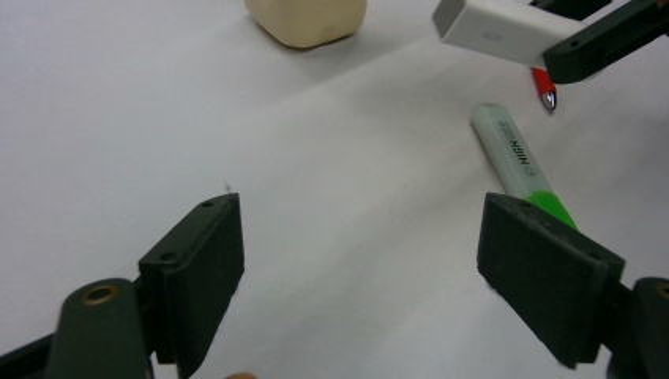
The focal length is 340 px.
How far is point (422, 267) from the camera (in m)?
0.177
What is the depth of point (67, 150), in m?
0.194
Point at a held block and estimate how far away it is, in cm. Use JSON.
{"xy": [505, 29], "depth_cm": 14.5}
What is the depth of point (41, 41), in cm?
24.9
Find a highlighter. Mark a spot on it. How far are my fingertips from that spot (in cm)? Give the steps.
Where the fingertips would meet: pixel (363, 212), depth ≈ 11.4 cm
Highlighter: pixel (518, 161), depth ≈ 21.0 cm
Forward = object depth − fingertip depth = 21.0 − 11.4 = 9.6 cm
Right of the fingertips ≈ 10.4 cm
Down from the fingertips ≈ -2.5 cm
Straight-line distance = √(forward² + right² + down²) = √(9.6² + 10.4² + (-2.5)²) = 14.4 cm
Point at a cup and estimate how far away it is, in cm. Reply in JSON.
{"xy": [308, 19], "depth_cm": 24.9}
